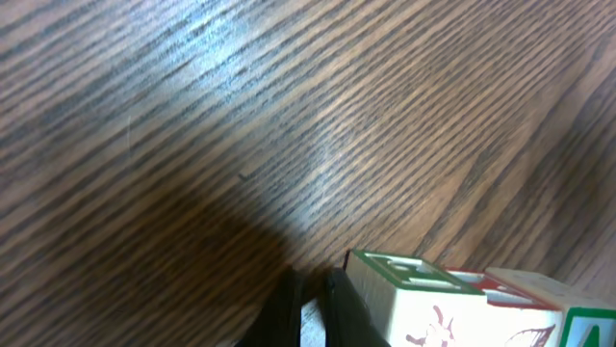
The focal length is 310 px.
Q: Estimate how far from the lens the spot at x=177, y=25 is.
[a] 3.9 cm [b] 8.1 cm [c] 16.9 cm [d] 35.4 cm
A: b
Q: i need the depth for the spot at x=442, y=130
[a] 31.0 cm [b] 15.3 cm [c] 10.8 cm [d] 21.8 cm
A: c
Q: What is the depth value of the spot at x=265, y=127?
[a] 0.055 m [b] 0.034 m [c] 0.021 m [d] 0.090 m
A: d
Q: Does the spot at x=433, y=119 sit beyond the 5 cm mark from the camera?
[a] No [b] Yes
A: b
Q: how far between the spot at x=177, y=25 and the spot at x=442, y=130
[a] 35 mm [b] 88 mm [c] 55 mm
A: b
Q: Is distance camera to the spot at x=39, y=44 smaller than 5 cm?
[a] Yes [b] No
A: b
